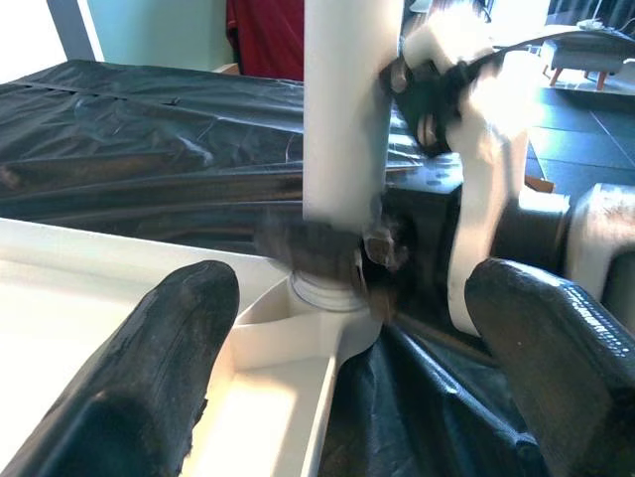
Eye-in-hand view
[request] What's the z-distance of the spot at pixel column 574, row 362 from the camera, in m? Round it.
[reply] 0.06
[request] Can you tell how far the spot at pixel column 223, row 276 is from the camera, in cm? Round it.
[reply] 9
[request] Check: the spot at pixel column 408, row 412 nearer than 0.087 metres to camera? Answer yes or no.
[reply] no
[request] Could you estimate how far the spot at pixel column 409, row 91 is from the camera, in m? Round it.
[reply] 0.13
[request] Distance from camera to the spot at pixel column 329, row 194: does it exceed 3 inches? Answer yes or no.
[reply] yes
